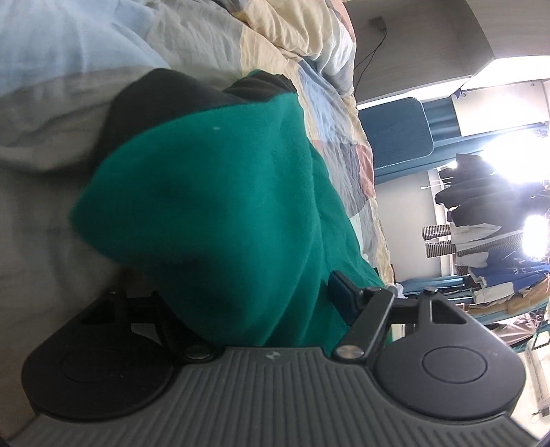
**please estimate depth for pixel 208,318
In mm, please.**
71

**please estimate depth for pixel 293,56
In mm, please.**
461

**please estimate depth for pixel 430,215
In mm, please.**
2157

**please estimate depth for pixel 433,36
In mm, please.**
1009

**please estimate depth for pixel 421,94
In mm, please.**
1418

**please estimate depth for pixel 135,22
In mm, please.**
123

